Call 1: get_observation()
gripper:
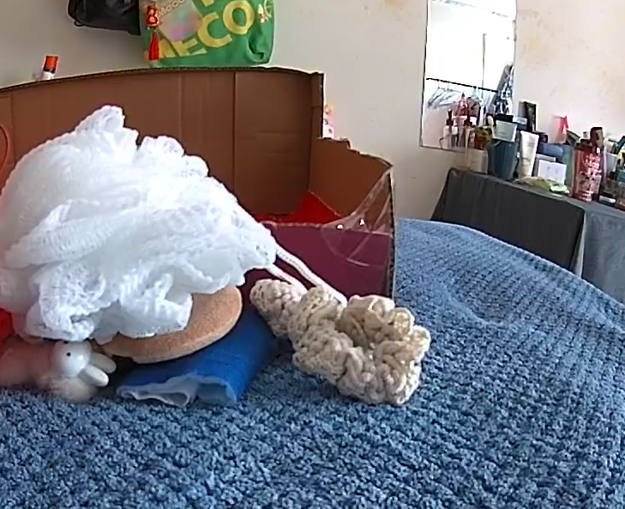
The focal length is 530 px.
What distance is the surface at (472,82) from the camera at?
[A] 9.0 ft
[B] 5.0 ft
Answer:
B
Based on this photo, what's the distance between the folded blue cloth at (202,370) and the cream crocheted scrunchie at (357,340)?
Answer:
0.2 ft
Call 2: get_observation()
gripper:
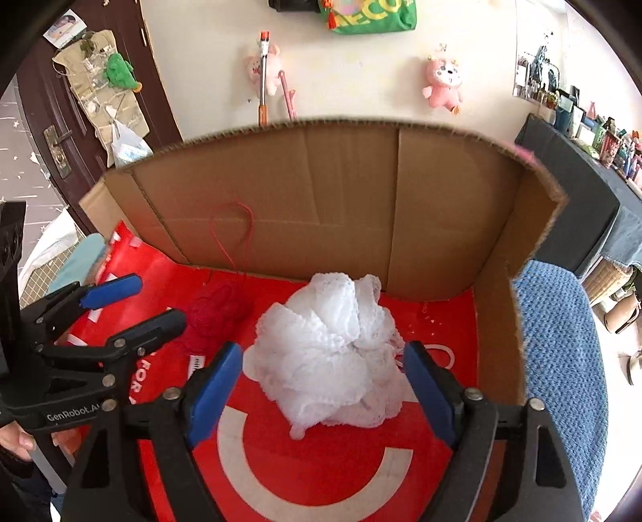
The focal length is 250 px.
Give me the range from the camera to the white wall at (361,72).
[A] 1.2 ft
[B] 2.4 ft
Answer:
B
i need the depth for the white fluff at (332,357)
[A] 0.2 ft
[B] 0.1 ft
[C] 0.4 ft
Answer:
C
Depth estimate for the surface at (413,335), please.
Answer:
0.6 ft
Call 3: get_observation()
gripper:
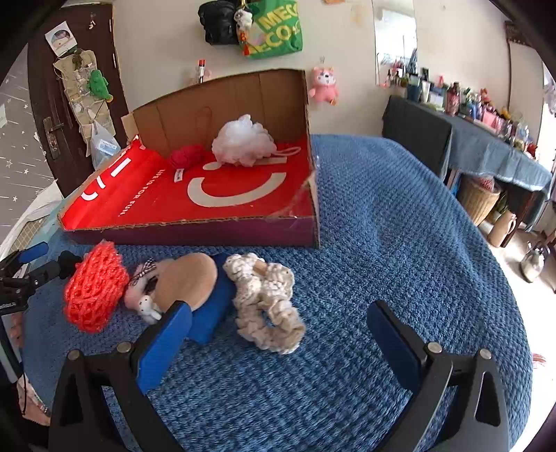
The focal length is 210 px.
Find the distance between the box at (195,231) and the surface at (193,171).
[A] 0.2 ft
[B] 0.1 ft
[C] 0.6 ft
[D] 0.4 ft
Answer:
C
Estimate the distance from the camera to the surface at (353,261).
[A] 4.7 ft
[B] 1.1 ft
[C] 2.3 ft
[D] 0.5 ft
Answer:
D
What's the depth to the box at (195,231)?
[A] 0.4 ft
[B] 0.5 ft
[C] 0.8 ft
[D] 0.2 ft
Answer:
B
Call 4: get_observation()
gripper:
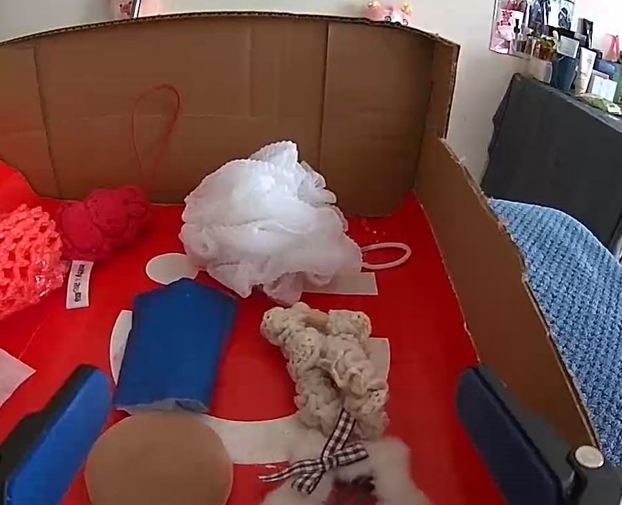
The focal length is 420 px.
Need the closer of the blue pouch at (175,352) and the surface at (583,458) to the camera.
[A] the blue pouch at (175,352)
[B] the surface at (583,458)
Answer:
B
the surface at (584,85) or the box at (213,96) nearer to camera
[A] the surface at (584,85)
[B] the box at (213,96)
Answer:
B
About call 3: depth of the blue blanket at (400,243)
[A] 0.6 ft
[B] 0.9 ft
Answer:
A
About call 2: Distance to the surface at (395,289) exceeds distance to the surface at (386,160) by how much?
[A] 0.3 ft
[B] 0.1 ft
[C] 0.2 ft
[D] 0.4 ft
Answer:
A
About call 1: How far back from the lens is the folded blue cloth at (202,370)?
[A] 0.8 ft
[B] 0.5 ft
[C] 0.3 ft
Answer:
B
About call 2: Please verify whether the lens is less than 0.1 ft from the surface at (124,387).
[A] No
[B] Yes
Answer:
A
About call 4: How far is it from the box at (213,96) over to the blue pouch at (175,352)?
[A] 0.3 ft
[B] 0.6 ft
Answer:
B
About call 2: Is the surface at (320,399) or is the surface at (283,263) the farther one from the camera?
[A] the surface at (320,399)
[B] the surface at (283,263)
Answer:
B
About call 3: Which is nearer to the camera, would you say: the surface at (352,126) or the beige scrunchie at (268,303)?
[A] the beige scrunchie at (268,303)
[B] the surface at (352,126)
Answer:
A
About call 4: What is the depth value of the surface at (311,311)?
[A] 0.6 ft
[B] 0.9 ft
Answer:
A
